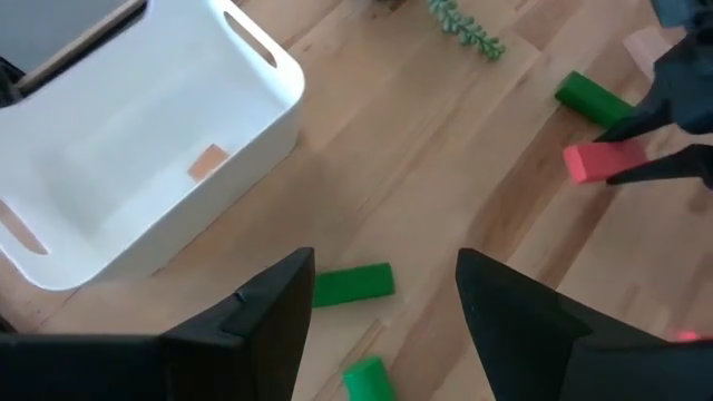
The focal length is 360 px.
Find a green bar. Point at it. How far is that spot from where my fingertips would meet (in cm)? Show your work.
Where the fingertips would meet: at (392, 266), depth ~ 11.0 cm
Green bar: at (580, 94), depth ~ 32.6 cm
Forward = object depth - fingertip depth = 32.6 - 11.0 = 21.6 cm
Right of the fingertips ~ 19.2 cm
Down from the fingertips ~ -11.9 cm
Total distance = sqrt(forward**2 + right**2 + down**2) = sqrt(21.6**2 + 19.2**2 + (-11.9)**2) = 31.3 cm
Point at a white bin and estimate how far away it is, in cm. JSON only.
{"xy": [174, 94], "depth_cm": 30.4}
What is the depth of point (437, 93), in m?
0.33
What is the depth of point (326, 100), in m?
0.32
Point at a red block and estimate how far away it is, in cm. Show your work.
Position in the image: (595, 160)
Edge pixels: (567, 165), (645, 155)
Span in pixels = sqrt((645 - 567)**2 + (165 - 155)**2) = 79 px
Actual span ~ 6.2 cm
Distance from the camera = focal length * actual span / span in pixels = 360 * 6.2 / 79 = 28.3 cm
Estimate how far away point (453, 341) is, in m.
0.28
